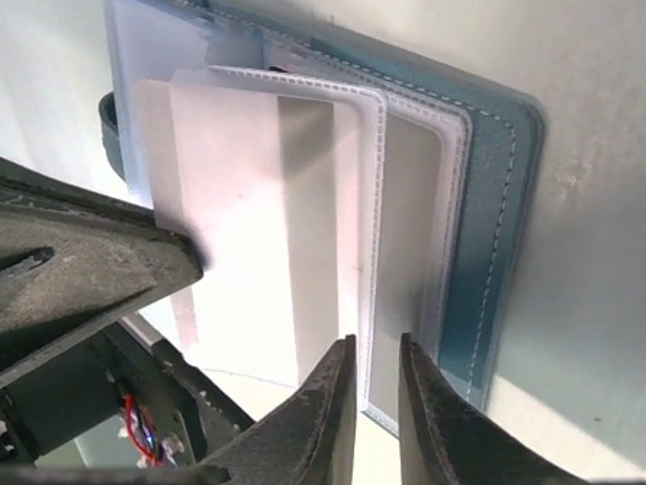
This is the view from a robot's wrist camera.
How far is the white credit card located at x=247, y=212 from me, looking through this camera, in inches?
6.1 in
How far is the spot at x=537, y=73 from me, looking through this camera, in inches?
4.1 in
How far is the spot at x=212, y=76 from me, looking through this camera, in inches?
5.8 in
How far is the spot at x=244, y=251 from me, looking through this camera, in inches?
6.4 in
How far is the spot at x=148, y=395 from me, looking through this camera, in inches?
14.2 in
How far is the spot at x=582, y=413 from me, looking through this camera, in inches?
4.9 in
